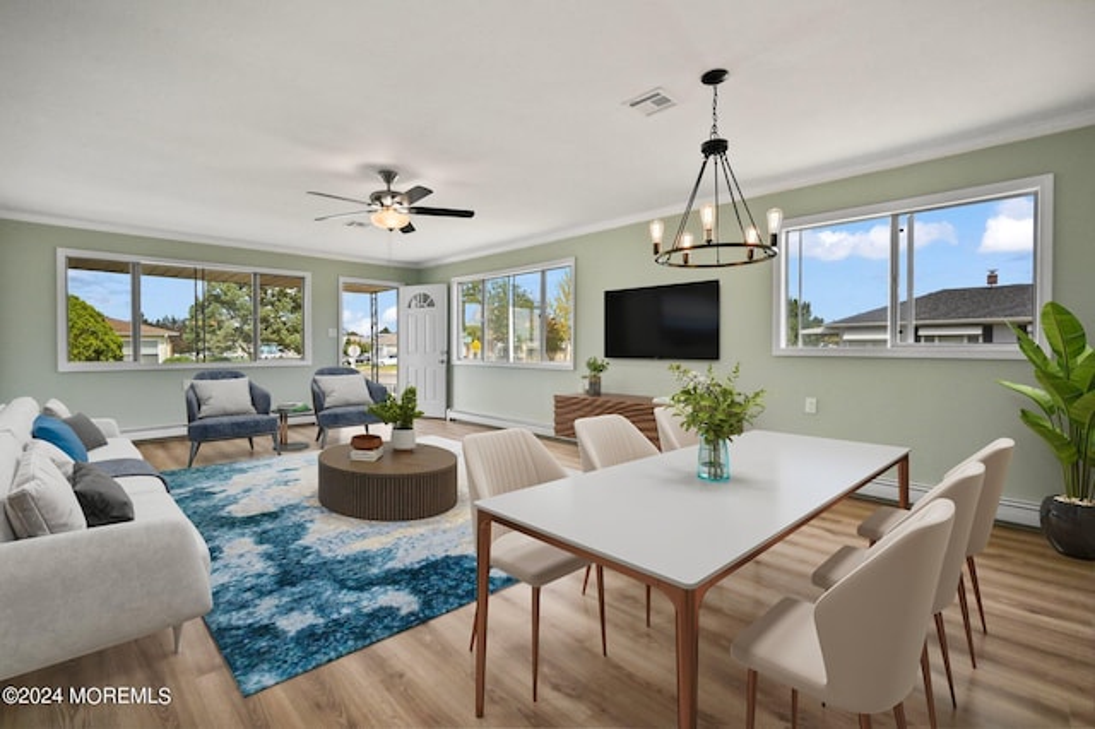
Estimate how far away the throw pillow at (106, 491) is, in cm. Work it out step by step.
Edges: (87, 462), (112, 524)
True span ≈ 25.7 cm
Span in the image = sqrt((112 - 87)^2 + (524 - 462)^2) = 67 px
Focal length ≈ 530 px
Distance = focal length * true span / span in the image = 530 * 25.7 / 67 = 203.3 cm
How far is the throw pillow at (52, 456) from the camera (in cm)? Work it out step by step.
Edges: (27, 443), (74, 468)
True span ≈ 24.7 cm
Span in the image = sqrt((74 - 27)^2 + (468 - 443)^2) = 53 px
Distance = focal length * true span / span in the image = 530 * 24.7 / 53 = 247.0 cm
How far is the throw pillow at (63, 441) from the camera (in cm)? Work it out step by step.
Edges: (33, 422), (87, 454)
True span ≈ 36.7 cm
Span in the image = sqrt((87 - 33)^2 + (454 - 422)^2) = 63 px
Distance = focal length * true span / span in the image = 530 * 36.7 / 63 = 308.7 cm
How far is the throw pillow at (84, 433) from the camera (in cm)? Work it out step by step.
Edges: (75, 413), (99, 448)
True span ≈ 30.3 cm
Span in the image = sqrt((99 - 75)^2 + (448 - 413)^2) = 42 px
Distance = focal length * true span / span in the image = 530 * 30.3 / 42 = 382.4 cm
